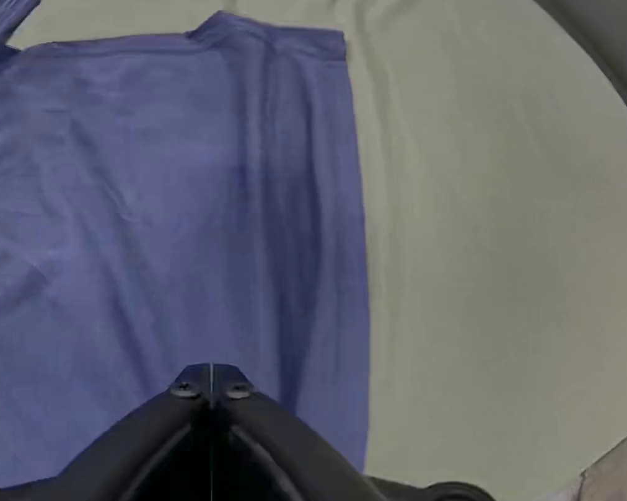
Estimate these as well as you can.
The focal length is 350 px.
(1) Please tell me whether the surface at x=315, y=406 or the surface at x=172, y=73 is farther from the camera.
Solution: I'd go with the surface at x=172, y=73.
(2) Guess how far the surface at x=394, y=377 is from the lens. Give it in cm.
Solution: Depth: 17.5 cm.
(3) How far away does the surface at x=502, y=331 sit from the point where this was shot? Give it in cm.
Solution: Looks like 20.1 cm.
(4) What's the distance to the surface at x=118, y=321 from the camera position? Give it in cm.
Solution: It's roughly 14.6 cm from the lens.
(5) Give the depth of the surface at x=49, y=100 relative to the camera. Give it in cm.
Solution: Maybe 18.7 cm.
